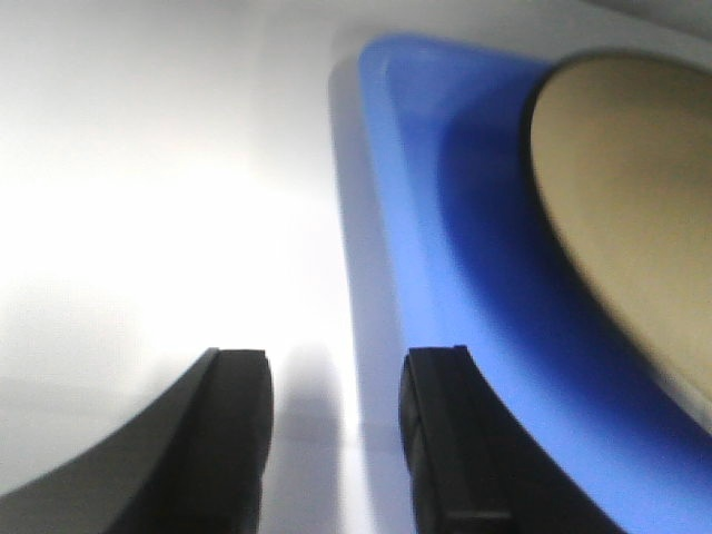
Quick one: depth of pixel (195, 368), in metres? ~0.093m
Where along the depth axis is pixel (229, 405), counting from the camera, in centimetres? ~8.6cm
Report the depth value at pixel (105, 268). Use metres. ~0.192m
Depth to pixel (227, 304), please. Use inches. ~7.6in
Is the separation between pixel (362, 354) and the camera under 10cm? no
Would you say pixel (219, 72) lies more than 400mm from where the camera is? no
